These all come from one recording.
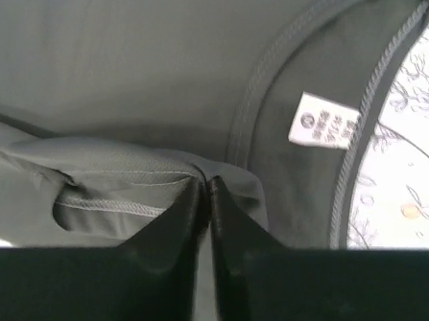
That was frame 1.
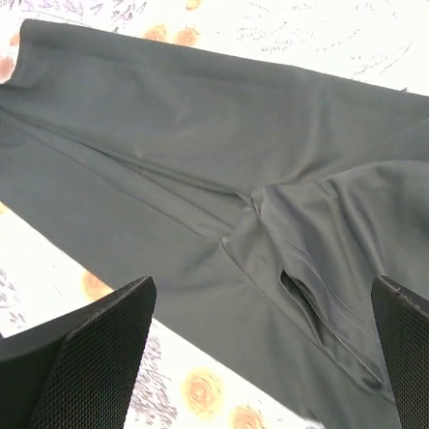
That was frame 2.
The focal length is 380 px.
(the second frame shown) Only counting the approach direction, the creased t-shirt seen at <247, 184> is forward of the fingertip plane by 14 centimetres.
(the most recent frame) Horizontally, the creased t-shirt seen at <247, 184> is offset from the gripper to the left.
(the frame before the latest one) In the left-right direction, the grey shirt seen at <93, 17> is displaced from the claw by 7 centimetres left.
